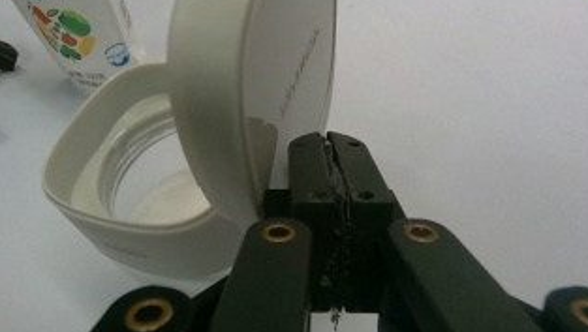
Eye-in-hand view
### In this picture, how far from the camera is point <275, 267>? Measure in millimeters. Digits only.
64

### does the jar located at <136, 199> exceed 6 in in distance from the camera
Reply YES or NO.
YES.

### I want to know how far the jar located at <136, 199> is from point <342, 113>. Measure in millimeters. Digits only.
147

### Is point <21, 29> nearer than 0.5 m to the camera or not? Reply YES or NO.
YES.

